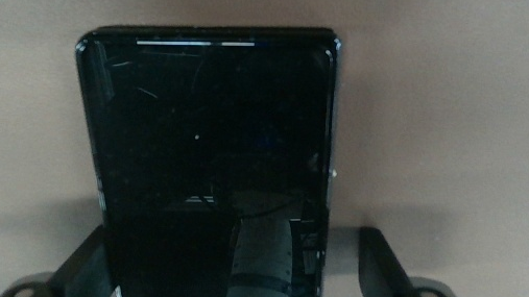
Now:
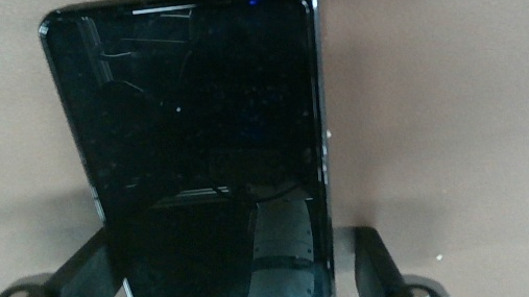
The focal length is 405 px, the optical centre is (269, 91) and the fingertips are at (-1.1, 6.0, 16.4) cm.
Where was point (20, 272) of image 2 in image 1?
[16, 270]
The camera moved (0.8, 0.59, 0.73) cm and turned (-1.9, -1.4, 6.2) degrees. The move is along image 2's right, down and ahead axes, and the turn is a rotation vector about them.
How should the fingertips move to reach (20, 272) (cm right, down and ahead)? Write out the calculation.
In image 1: (16, 270)
Lens distortion: small
Without the rotation = (16, 270) rotated by (1.9, 1.4, -6.2) degrees = (52, 277)
Disparity in x = 52 - 20 = 32 px
Pixels from centre = 52 - 269 = -217 px
Depth = (focal length × move right - pixels from centre × move ahead) / disparity = (405 × 0.8 - (-217) × 0.73) / 32 = (324 - (-158.41)) / 32 = 482.41 / 32 = 15.1 cm
Right of the camera ≈ -9.4 cm
Down from the camera ≈ 6.9 cm
Offset = (right, down, depth) - fingertips = (-9.4, 6.9, 15.1) - (-1.1, 6.0, 16.4) = (-8.3, 0.9, -1.3) cm
Is that point where the fingertips would close? no
